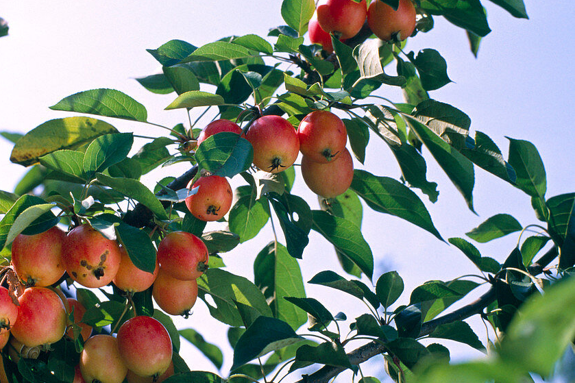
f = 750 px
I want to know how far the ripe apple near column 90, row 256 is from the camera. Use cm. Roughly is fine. 49cm.
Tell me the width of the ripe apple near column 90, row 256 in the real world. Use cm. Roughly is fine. 4cm.
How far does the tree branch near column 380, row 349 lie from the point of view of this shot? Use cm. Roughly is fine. 54cm.
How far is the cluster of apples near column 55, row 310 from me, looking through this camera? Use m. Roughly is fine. 0.52m.
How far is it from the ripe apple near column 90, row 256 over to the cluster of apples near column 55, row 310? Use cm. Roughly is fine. 6cm.
